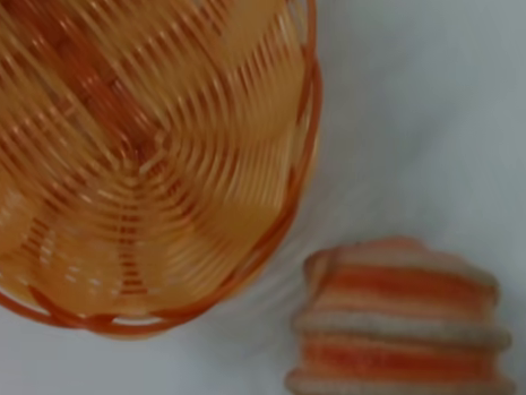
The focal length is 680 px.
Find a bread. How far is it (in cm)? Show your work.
Location: (396, 379)
Edges: (299, 354), (501, 354)
Size in the image = 501 - 299 = 202 px
True size ≈ 5.3 cm
Distance from the camera = focal length * true size / size in the image = 680 * 5.3 / 202 = 17.8 cm
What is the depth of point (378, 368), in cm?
17.5
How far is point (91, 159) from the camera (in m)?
0.211
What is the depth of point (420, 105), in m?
0.220
